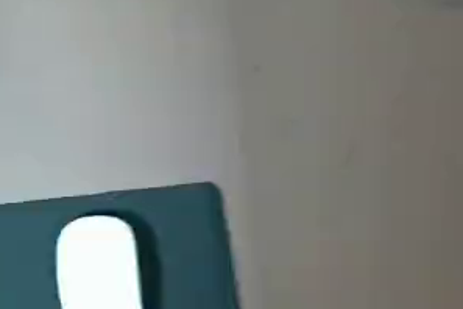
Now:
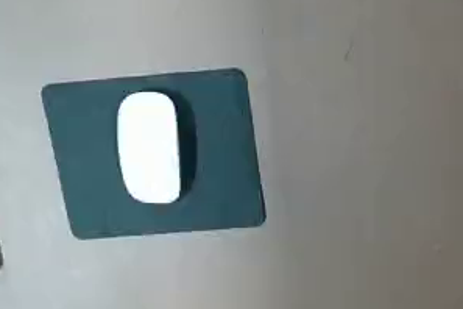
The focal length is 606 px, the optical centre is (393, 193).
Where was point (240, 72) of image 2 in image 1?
[214, 187]
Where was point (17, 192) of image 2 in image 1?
out of view
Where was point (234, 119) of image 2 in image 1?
[207, 242]
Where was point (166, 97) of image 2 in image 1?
[121, 221]
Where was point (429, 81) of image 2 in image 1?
[442, 190]
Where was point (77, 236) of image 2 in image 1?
out of view
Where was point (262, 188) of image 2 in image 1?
out of view
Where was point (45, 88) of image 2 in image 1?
out of view
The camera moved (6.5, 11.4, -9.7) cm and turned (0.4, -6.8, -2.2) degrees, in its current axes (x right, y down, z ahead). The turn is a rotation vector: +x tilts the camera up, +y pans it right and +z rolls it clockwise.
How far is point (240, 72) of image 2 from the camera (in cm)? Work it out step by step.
Same point in image 1: (214, 187)
Lens distortion: small
With the camera's turn undone = (214, 187) rotated by (-0.4, 6.8, 2.2) degrees = (290, 186)
Shift in y = 186 - 72 = 114 px
Pixels from centre = 186 - 193 = -7 px
Depth = (focal length × move down - pixels from centre × move ahead) / shift = (606 × 11.4 - (-7) × (-9.7)) / 114 = (6908.4 - 67.9) / 114 = 6840.5 / 114 = 60.0 cm
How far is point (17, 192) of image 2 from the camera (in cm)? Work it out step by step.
Same point in image 1: out of view, so can't triangulate
Depth ≈ 63.0 cm
